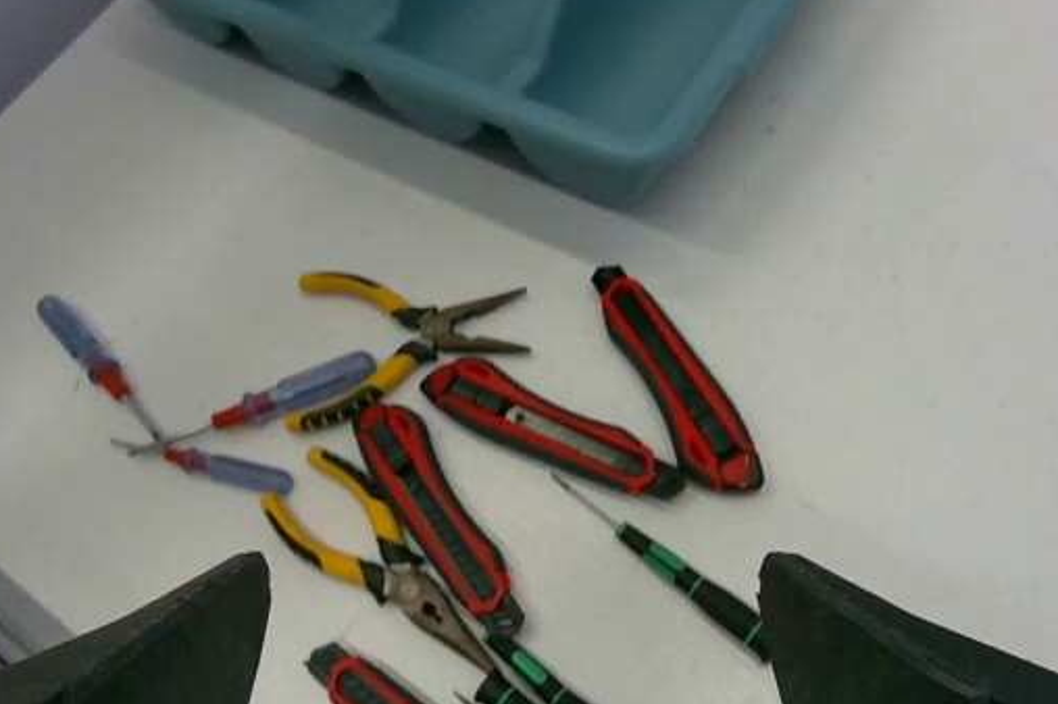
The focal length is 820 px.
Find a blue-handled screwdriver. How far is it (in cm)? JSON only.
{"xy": [59, 315], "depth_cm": 54.4}
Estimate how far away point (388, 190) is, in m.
0.550
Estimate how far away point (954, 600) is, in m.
0.385
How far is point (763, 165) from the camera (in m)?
0.506
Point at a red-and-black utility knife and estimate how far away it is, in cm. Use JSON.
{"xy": [711, 440], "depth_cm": 41.8}
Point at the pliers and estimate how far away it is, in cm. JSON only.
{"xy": [434, 321], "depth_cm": 48.8}
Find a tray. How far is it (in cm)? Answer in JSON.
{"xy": [600, 51], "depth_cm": 53.4}
